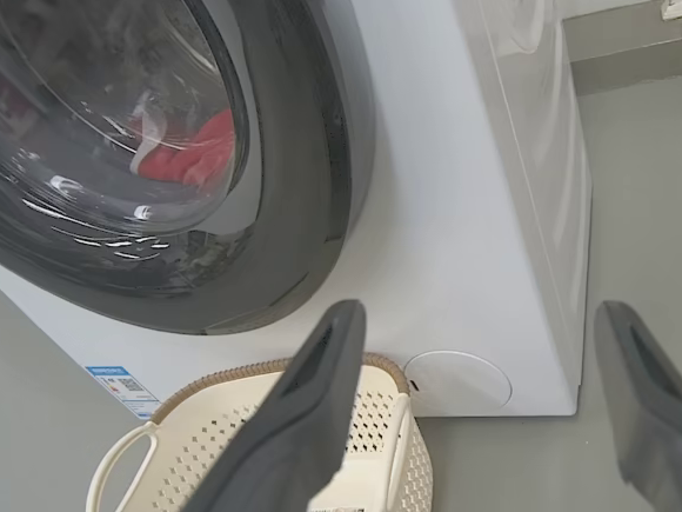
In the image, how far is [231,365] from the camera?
0.65 m

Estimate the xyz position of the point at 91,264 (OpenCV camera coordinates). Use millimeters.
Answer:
(-214, 6, 553)

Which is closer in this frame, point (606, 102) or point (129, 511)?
point (129, 511)

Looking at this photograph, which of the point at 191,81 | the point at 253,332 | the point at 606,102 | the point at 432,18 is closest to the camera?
the point at 432,18

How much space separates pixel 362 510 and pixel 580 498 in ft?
0.68

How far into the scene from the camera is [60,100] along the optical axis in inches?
23.16

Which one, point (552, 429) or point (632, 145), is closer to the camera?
point (552, 429)

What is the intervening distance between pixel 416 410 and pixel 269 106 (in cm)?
36.4

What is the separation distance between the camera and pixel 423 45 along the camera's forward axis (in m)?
0.33

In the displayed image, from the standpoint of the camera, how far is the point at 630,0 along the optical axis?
90.8 cm

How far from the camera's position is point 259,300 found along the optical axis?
0.47m

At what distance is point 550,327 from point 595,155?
0.47 metres

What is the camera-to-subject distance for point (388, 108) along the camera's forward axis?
0.36 m

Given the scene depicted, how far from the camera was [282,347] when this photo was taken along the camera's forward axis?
0.59 metres

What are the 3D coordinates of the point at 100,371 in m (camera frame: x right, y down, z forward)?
(-0.273, 0.133, 0.740)

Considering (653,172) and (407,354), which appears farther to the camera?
(653,172)

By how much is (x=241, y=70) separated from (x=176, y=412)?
40.1 cm

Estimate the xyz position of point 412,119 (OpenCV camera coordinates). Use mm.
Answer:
(45, -87, 362)

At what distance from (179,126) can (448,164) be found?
0.28m

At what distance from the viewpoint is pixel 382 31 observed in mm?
330

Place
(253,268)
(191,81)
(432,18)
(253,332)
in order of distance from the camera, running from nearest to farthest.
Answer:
(432,18) → (253,268) → (191,81) → (253,332)

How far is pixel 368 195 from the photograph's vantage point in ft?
1.39

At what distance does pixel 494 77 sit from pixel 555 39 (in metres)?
0.24
